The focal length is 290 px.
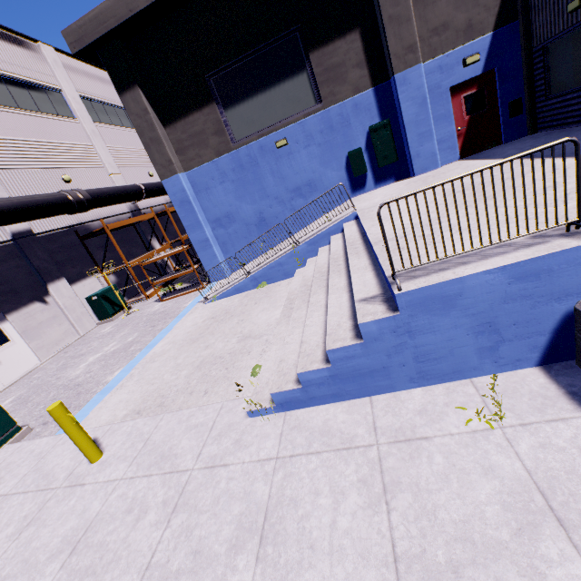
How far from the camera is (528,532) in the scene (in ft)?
7.22

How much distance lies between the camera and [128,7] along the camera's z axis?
1001cm

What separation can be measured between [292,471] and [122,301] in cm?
1416

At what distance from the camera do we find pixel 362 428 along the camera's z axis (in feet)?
11.7

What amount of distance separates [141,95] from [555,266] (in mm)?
14226

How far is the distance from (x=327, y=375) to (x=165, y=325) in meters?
8.67

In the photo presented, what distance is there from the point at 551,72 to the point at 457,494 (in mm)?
12711

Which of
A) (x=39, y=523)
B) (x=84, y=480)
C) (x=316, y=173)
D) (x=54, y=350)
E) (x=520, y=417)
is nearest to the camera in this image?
(x=520, y=417)

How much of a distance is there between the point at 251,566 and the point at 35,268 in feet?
51.1

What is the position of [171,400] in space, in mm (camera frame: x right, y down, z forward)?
(-2424, 2240, 5898)

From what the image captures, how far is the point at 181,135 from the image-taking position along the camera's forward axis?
12344 millimetres

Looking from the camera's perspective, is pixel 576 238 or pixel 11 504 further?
pixel 11 504

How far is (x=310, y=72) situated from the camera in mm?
10898

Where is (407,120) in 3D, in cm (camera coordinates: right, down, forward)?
(426, -622, 1062)

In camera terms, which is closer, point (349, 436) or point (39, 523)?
point (349, 436)

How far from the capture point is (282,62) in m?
10.9

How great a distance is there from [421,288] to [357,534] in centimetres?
246

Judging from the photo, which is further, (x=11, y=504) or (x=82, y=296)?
(x=82, y=296)

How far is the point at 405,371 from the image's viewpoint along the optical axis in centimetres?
374

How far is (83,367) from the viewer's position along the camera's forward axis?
993 centimetres

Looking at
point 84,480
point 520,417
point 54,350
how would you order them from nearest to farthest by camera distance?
1. point 520,417
2. point 84,480
3. point 54,350

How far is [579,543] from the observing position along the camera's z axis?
2055 millimetres

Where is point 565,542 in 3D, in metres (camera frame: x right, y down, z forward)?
(1.97, 1.81, 2.08)
